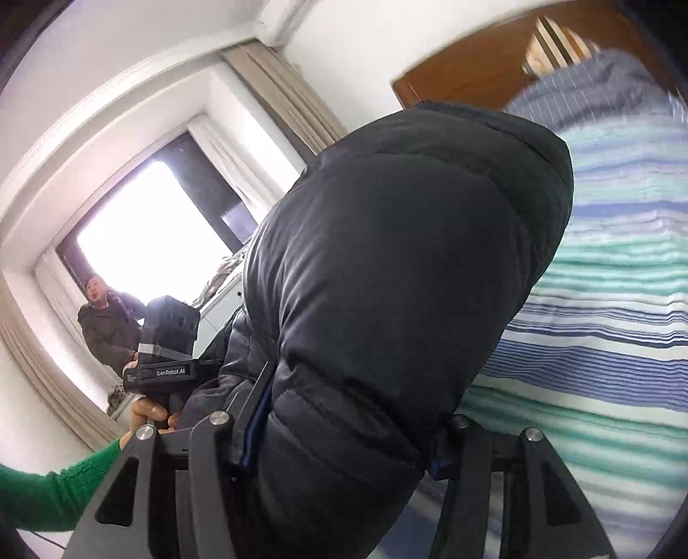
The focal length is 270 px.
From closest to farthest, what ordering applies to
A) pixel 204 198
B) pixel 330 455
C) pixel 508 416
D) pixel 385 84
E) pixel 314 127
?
pixel 330 455, pixel 508 416, pixel 385 84, pixel 314 127, pixel 204 198

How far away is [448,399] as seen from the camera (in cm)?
8.2

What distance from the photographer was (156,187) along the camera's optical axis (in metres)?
2.17

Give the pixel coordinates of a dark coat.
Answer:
[107, 326]

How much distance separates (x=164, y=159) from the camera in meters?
2.16

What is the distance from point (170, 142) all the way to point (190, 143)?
24.5 cm

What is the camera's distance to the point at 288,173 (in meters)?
2.00

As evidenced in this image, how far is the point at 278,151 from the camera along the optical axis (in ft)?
6.10

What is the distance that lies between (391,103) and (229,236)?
2.05 metres

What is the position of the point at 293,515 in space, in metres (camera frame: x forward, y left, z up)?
(0.064, 0.015, -0.072)

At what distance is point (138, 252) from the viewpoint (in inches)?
84.06

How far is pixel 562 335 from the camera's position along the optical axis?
222mm

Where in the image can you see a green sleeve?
(56, 486)

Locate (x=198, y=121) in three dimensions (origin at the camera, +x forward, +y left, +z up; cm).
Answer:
(208.2, 154.8, 189.5)

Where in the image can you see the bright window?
(142, 240)

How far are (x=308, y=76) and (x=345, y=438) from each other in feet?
8.20

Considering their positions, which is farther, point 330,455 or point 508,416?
point 508,416

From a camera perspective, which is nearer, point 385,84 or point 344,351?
point 344,351

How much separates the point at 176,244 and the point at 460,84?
2.82 m

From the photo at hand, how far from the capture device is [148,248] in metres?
2.20
